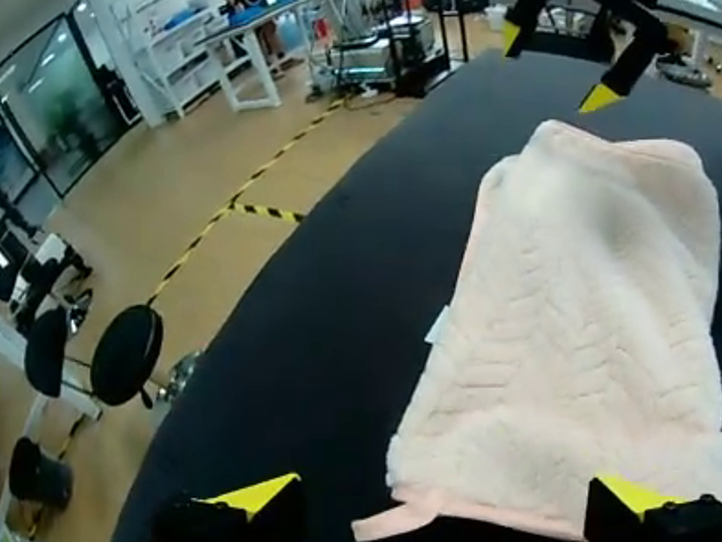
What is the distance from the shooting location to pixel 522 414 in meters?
0.161

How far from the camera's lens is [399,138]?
42.3 centimetres

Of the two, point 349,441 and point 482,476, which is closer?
point 482,476

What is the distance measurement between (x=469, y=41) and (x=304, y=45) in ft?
5.065

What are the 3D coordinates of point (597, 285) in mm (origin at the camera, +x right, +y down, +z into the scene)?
(134, 5, 193)

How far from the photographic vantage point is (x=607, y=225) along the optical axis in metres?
0.225

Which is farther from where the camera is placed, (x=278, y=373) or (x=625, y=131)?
(x=625, y=131)

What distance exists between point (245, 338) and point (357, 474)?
0.143 m

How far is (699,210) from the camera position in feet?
0.684

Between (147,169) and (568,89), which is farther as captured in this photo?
(147,169)

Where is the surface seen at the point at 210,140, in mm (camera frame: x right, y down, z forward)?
(-1145, -988, 2646)

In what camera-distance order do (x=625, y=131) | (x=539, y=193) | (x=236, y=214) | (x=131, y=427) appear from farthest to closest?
1. (x=236, y=214)
2. (x=131, y=427)
3. (x=625, y=131)
4. (x=539, y=193)

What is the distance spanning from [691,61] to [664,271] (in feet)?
9.520

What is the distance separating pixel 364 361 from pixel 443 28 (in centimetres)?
283.4

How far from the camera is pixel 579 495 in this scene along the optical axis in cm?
11.7

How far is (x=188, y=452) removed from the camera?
0.246m

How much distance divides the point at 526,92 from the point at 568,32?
1.322 meters

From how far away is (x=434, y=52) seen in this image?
2.386m

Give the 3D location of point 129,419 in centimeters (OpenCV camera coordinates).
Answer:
(-93.1, 51.3, 124.3)

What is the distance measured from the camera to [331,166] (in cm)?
185.5

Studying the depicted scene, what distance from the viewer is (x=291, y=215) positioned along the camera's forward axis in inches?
66.43

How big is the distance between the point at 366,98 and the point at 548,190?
2306 millimetres

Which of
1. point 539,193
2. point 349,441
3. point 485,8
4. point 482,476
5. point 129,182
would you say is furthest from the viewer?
point 485,8
